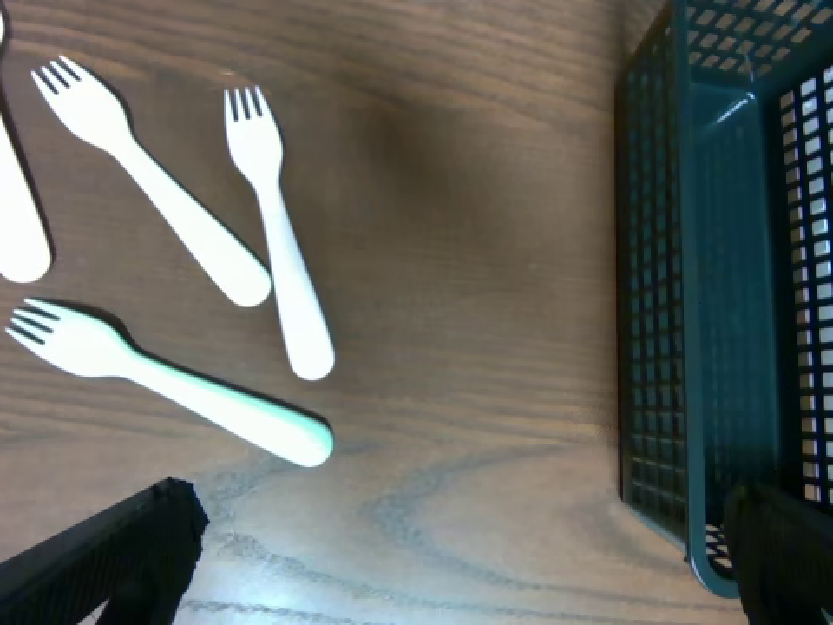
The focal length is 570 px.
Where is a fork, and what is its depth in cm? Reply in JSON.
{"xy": [89, 110], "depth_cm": 27.3}
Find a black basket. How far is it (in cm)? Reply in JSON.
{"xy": [778, 381], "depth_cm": 33.0}
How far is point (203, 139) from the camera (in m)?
0.288
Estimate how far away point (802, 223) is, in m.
0.325
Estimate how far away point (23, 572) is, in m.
0.063
